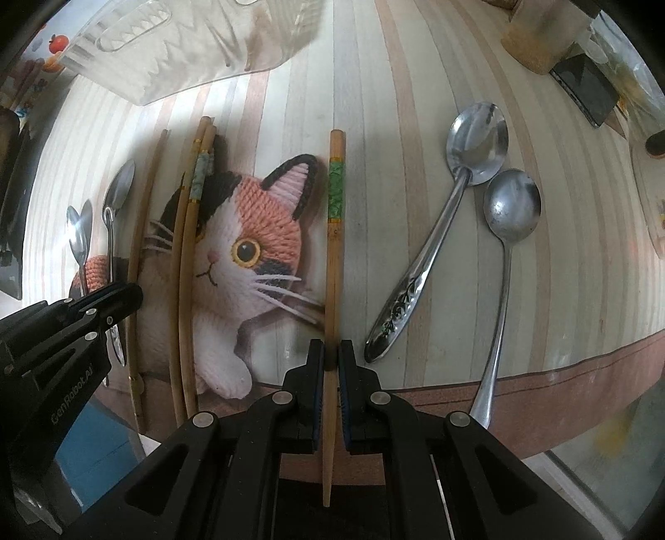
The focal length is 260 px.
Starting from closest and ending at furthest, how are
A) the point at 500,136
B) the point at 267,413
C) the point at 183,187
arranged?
the point at 267,413, the point at 500,136, the point at 183,187

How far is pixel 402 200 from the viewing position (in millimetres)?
131

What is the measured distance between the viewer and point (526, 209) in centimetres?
11.4

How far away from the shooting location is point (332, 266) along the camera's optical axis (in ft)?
0.410

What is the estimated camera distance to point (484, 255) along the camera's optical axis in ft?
0.416

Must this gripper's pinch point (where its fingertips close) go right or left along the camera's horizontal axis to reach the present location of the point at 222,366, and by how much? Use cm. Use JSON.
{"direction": "left", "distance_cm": 6.6}

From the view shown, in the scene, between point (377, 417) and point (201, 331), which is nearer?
point (377, 417)

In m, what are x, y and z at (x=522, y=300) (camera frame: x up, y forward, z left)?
(-0.011, 0.125, -0.118)

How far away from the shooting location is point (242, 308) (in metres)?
0.138

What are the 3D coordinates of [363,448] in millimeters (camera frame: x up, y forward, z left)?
(-52, 68, -11)

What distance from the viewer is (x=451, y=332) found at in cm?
13.0

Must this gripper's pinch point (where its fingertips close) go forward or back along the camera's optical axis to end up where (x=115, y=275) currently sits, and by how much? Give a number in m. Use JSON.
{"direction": "forward", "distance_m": 0.021}

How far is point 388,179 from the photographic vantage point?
131mm

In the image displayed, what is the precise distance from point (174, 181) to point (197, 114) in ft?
0.187

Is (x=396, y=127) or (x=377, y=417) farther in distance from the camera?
(x=396, y=127)

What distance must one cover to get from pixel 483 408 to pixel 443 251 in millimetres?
103

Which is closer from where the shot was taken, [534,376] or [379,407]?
[379,407]

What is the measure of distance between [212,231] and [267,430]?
116 millimetres

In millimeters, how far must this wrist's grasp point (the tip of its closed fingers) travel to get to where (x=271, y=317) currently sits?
38

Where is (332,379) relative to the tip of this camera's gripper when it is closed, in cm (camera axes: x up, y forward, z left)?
(-1.1, -1.0, 0.0)

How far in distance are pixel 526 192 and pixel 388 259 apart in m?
0.099

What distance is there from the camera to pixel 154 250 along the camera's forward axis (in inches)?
5.64

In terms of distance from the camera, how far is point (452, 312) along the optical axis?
0.130 meters

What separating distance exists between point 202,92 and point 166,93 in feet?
0.154

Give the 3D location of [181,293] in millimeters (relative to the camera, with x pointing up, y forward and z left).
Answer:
(-7, 138, 90)

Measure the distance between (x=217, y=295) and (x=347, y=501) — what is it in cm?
17.2

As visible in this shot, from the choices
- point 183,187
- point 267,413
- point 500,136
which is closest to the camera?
point 267,413
